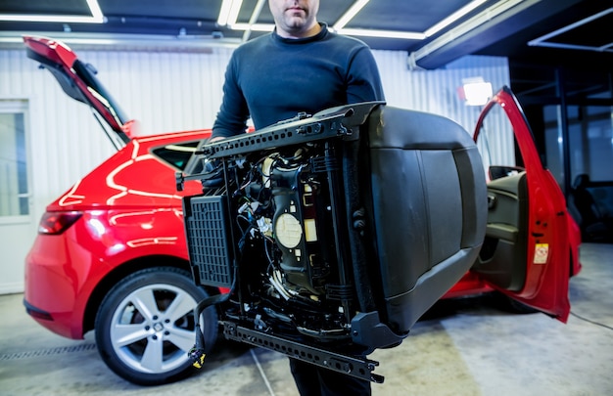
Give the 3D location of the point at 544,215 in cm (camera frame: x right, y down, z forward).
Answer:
(118, 9, 202)

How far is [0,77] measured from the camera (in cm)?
432

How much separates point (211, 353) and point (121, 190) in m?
1.03

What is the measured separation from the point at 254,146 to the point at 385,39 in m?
4.86

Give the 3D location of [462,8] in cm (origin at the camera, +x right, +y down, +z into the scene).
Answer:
(169, -206, 442)

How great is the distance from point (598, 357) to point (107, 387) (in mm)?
2416

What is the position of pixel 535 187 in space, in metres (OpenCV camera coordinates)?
(1.16, -0.05, 2.06)

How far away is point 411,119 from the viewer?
0.85m

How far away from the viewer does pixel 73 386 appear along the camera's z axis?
201 centimetres

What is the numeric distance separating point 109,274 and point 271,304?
137 cm

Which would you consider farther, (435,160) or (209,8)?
(209,8)

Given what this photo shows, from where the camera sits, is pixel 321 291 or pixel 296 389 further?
pixel 296 389

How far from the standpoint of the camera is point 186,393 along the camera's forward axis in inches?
73.4

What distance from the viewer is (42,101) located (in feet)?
14.4

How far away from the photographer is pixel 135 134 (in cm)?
257

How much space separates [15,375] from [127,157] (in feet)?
4.28

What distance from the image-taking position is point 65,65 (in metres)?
2.12

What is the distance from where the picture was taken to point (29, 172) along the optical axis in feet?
14.5

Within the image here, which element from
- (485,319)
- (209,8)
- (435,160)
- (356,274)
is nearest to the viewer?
(356,274)

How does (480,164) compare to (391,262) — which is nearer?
(391,262)

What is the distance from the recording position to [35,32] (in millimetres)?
4344

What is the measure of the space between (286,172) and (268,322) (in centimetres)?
34

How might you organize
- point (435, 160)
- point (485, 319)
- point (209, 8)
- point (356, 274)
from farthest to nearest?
point (209, 8)
point (485, 319)
point (435, 160)
point (356, 274)
